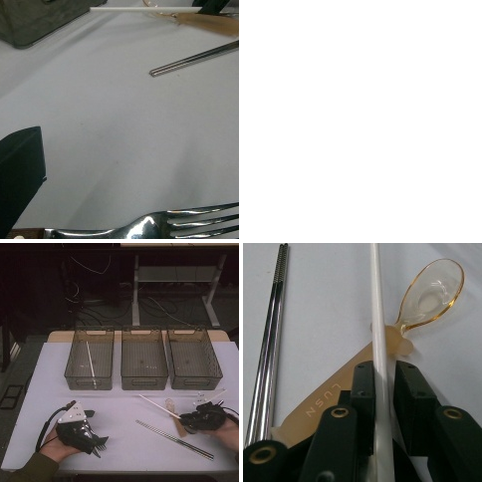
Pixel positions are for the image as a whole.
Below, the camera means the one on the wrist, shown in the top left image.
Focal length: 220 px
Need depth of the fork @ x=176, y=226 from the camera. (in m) Estimated at 0.116 m.
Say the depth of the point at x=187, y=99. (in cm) It's 18.2 cm away.
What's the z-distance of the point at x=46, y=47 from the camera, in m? Maybe 0.211 m.
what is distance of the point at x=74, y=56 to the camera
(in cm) It's 20.6 cm away.
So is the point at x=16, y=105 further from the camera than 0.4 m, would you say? no
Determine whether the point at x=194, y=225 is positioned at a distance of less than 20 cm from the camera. yes
